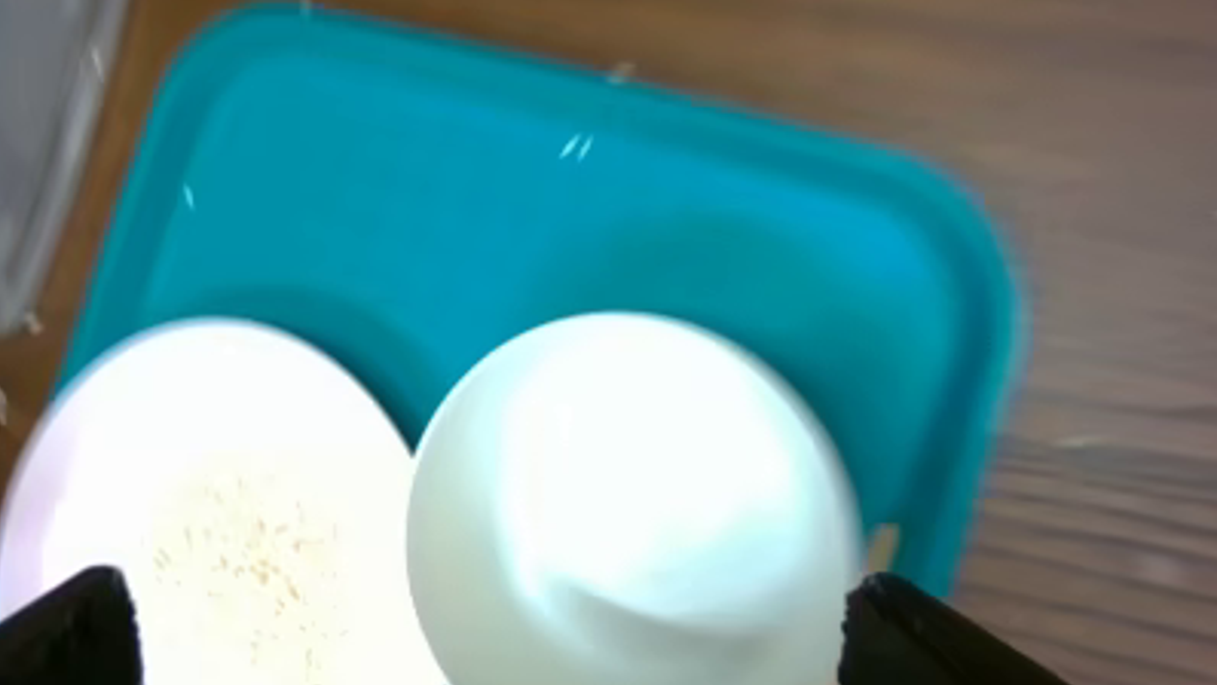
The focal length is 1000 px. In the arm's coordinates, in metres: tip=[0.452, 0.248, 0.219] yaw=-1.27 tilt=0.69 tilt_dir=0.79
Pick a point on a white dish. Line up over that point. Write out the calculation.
White dish: pixel (634, 530)
Going straight down, the gripper lands at: (743, 498)
Gap right in the image ≈ -0.033 m
Gap up in the image ≈ -0.011 m
Image right, in the arm's axes = (cos(yaw), sin(yaw)) = (cos(-1.27), sin(-1.27)) = (0.296, -0.955)
Image up, in the arm's axes = (-sin(yaw), cos(yaw)) = (0.955, 0.296)
Move = gap right · image right + gap up · image up = -0.033 · (0.296, -0.955) + (-0.011) · (0.955, 0.296) = (-0.020, 0.028) m
Target = tip + move = (0.452, 0.248) + (-0.020, 0.028) = (0.432, 0.276) m
Length of the move = √((-0.020)² + 0.028²) = 0.034 m
Lined up already (within 0.02 m)? 0.034 ≥ 0.02, so no
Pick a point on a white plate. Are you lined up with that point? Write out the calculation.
White plate: pixel (212, 386)
Going straight down, the gripper lands at: (743, 498)
Gap right in the image ≈ -0.183 m
Gap up in the image ≈ 0.034 m
Image right, in the arm's axes = (cos(yaw), sin(yaw)) = (cos(-1.27), sin(-1.27)) = (0.296, -0.955)
Image up, in the arm's axes = (-sin(yaw), cos(yaw)) = (0.955, 0.296)
Move = gap right · image right + gap up · image up = -0.183 · (0.296, -0.955) + 0.034 · (0.955, 0.296) = (-0.022, 0.185) m
Target = tip + move = (0.452, 0.248) + (-0.022, 0.185) = (0.430, 0.433) m
Length of the move = √((-0.022)² + 0.185²) = 0.186 m
Lined up (within 0.02 m)? 0.186 ≥ 0.02, so no
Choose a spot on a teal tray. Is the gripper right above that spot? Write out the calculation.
Teal tray: pixel (411, 191)
Going straight down, the gripper lands at: (743, 498)
Gap right in the image ≈ -0.112 m
Gap up in the image ≈ 0.101 m
Image right, in the arm's axes = (cos(yaw), sin(yaw)) = (cos(-1.27), sin(-1.27)) = (0.296, -0.955)
Image up, in the arm's axes = (-sin(yaw), cos(yaw)) = (0.955, 0.296)
Move = gap right · image right + gap up · image up = -0.112 · (0.296, -0.955) + 0.101 · (0.955, 0.296) = (0.063, 0.137) m
Target = tip + move = (0.452, 0.248) + (0.063, 0.137) = (0.515, 0.385) m
Length of the move = √(0.063² + 0.137²) = 0.151 m
Lined up (within 0.02 m)? 0.151 ≥ 0.02, so no
